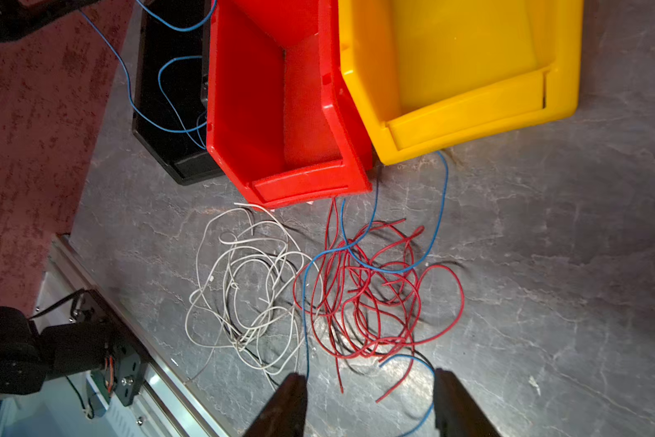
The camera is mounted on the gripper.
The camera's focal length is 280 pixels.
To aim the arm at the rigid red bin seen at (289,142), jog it 8.1 centimeters to the left and 3.4 centimeters up.
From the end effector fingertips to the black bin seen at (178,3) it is 39.5 centimeters.
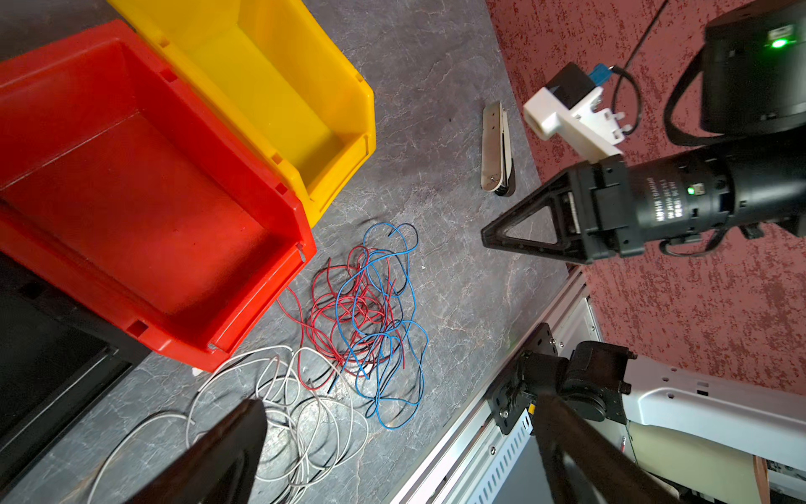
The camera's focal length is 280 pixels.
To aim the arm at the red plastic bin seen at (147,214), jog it 19.5 centimeters to the left and 1.2 centimeters up.
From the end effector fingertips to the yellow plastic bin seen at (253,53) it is 33.5 centimeters.
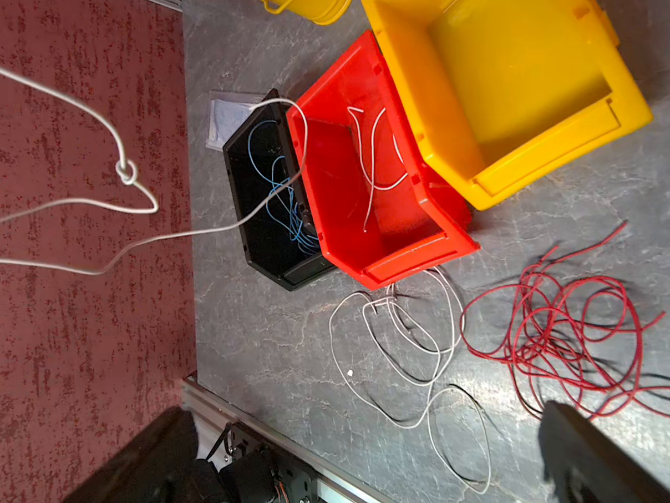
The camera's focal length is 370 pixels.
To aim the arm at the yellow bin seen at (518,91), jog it 12.1 centimeters to the right and 3.7 centimeters up.
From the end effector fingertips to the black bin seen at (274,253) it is 36.9 centimeters.
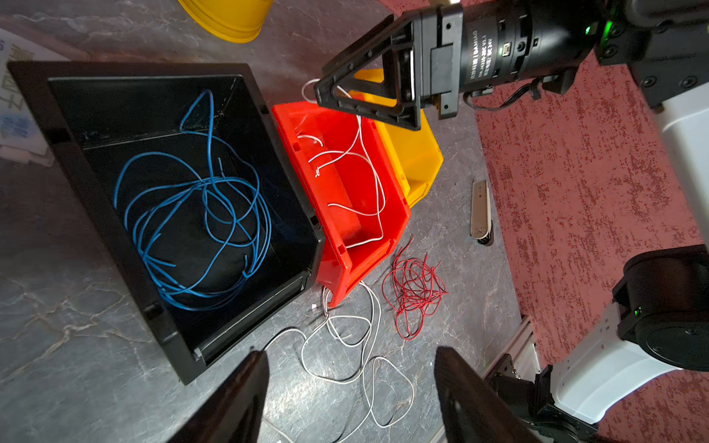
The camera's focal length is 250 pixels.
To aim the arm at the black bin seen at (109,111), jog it 15.2 centimeters to the left and 7.4 centimeters up.
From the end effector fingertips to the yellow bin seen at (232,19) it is 30.3 centimeters.
